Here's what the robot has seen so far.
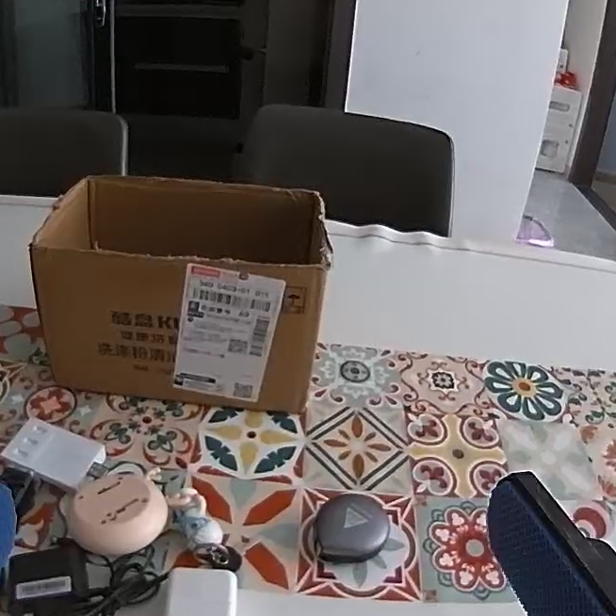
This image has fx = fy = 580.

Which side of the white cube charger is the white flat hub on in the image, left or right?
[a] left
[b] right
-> [a]
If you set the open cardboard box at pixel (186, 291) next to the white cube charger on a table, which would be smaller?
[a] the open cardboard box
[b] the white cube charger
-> [b]
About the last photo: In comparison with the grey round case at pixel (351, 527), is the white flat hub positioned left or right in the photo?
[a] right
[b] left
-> [b]
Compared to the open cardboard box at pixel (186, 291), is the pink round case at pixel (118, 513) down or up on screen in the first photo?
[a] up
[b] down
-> [b]
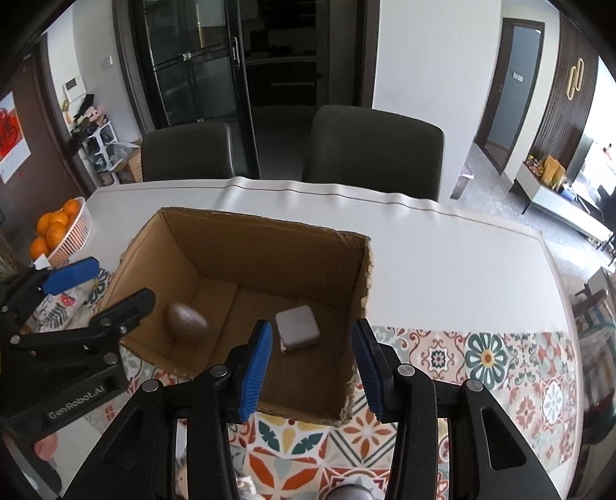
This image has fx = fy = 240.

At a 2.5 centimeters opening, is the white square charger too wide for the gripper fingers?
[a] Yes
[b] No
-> [a]
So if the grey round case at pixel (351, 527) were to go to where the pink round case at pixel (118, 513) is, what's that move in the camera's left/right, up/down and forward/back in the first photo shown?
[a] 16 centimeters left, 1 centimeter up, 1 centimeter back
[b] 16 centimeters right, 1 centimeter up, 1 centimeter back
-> [a]
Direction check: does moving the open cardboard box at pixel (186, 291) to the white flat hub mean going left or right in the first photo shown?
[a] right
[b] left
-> [b]
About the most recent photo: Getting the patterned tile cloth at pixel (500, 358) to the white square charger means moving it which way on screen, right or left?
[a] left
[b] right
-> [a]
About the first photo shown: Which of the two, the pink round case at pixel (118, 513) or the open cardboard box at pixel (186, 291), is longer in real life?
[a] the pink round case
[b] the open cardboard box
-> [b]
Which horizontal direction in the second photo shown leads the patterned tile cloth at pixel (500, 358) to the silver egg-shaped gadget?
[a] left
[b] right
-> [a]
